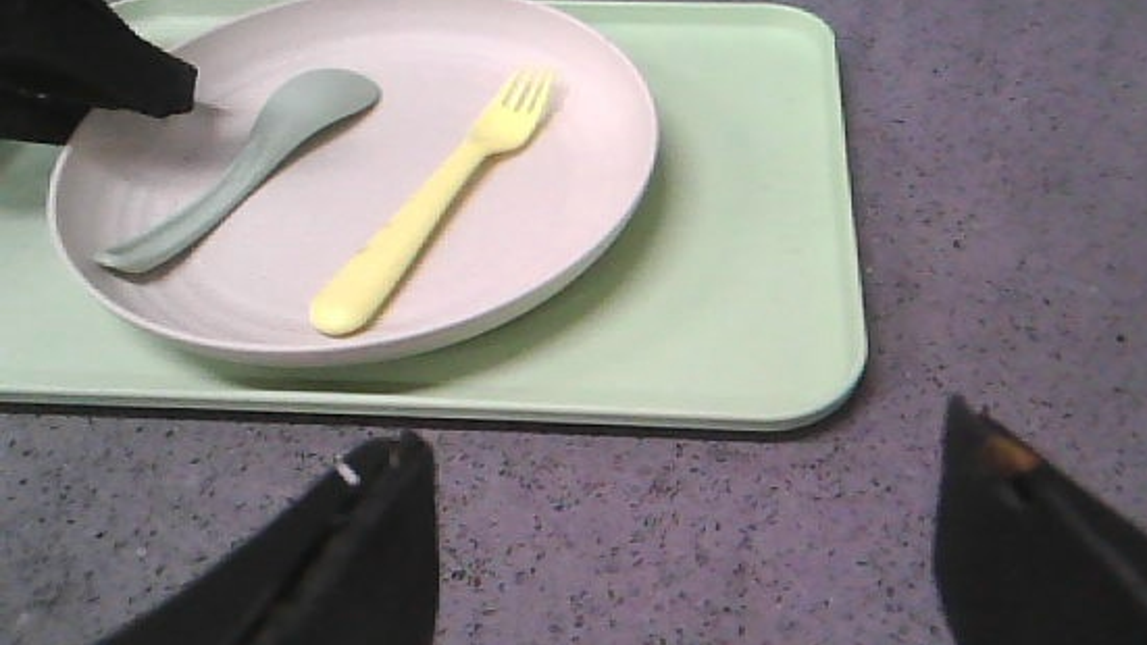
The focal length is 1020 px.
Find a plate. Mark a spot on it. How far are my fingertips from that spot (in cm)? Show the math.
Where the fingertips would meet: at (685, 504), depth ≈ 11.7 cm
Plate: at (548, 207), depth ≈ 41.1 cm
Ahead = object depth - fingertip depth = 41.1 - 11.7 = 29.4 cm
Right of the fingertips ≈ -4.7 cm
Down from the fingertips ≈ -3.9 cm
Total distance = √(ahead² + right² + down²) = √(29.4² + (-4.7)² + (-3.9)²) = 30.0 cm
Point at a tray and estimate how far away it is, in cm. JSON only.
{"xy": [719, 319], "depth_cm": 36.0}
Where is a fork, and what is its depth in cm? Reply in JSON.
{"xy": [348, 300], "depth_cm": 36.5}
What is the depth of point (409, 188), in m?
0.423
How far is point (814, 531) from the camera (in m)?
0.297
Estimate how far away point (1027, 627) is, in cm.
9.1
